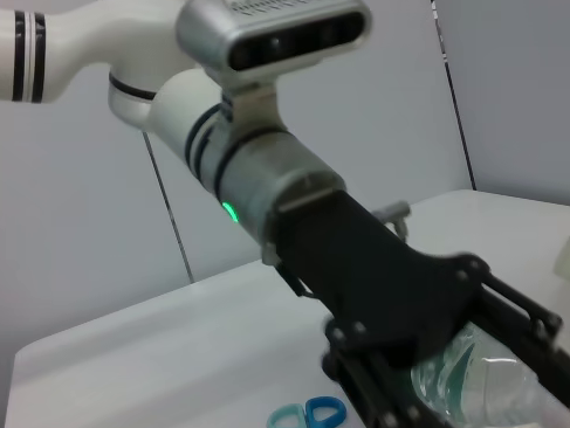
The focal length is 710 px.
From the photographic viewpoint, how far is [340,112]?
3.009ft

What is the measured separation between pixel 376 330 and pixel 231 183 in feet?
0.43

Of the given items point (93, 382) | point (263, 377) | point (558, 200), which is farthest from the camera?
point (558, 200)

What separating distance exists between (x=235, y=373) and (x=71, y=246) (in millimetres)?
357

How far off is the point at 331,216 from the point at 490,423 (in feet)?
0.50

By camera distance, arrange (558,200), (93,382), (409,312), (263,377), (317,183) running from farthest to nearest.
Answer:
(558,200), (93,382), (263,377), (317,183), (409,312)

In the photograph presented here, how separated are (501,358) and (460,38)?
1.933ft

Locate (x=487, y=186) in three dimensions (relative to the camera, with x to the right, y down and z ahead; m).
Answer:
(0.272, -0.037, 0.955)

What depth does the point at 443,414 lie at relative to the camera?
0.42m

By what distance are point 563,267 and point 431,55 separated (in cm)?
52.0

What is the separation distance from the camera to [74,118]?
83.1 centimetres

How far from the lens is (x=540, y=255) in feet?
2.17

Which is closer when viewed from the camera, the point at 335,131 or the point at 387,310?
the point at 387,310

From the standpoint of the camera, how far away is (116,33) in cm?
45.7

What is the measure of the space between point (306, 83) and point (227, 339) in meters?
0.38

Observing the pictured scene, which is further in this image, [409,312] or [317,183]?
[317,183]

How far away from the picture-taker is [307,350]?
59.1 cm

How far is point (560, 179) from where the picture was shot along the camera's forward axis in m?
0.81

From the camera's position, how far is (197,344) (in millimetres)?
675

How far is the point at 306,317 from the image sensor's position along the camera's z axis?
0.67 metres

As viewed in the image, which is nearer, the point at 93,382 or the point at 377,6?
the point at 93,382

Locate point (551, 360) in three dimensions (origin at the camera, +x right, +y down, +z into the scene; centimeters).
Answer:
(11.3, 6.2, 30.5)

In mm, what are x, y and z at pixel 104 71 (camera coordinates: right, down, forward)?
(-211, -167, 831)
